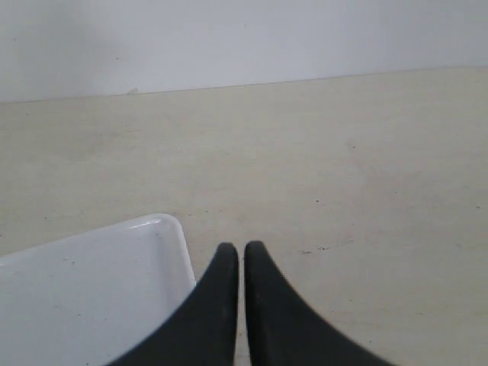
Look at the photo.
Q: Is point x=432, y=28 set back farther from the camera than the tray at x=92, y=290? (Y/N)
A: Y
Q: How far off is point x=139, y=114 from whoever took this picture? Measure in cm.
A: 63.7 centimeters
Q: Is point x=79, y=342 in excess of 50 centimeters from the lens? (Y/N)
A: N
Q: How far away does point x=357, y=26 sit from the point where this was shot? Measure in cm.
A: 64.2 centimeters
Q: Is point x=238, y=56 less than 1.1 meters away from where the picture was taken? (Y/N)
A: Y
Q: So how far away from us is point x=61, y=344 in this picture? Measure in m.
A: 0.297 meters
